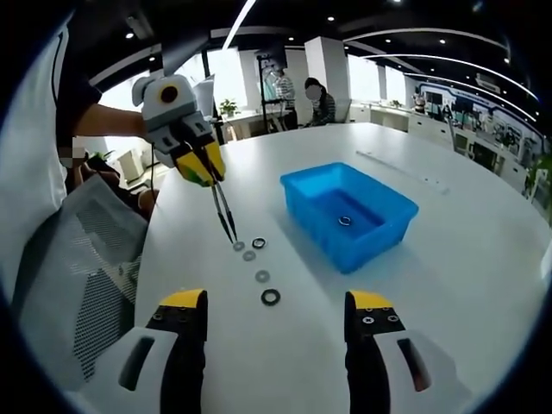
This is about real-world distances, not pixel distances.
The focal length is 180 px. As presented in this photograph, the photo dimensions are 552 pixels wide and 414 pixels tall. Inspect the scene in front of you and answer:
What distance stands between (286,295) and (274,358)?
6.6 cm

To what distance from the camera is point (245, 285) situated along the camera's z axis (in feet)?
0.599

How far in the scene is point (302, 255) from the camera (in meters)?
0.210

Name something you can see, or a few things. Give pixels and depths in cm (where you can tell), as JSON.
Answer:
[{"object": "washers", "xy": [248, 255], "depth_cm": 22.0}, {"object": "tweezers", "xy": [224, 210]}, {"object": "container", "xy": [379, 228], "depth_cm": 15.3}]

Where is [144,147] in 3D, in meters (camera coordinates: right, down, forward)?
(-3.112, -1.525, 3.227)

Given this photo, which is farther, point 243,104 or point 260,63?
point 243,104

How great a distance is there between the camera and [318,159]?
1.524ft

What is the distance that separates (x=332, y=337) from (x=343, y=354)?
1.9 centimetres

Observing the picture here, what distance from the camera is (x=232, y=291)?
17.7 centimetres

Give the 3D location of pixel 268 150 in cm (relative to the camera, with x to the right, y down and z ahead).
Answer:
(-2.9, -20.6, 58.4)

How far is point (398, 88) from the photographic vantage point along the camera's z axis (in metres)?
3.660

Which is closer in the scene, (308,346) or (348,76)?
(308,346)

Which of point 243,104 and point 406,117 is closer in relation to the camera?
point 406,117

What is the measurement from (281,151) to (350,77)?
15.808ft

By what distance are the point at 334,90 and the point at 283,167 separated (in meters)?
4.084

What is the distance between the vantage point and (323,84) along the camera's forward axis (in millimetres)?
3234

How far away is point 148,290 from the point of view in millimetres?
177

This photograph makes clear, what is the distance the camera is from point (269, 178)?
1.305 ft
